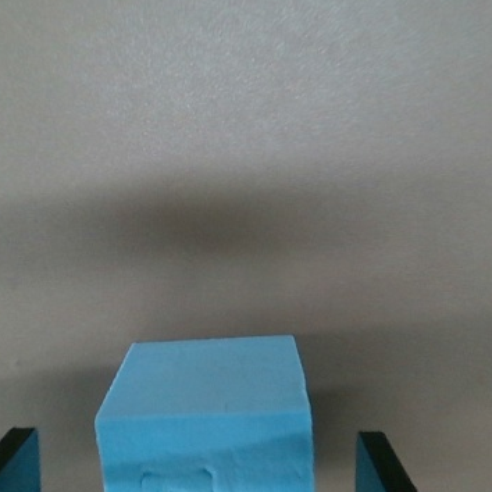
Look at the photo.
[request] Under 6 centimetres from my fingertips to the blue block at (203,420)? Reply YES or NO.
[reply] YES.
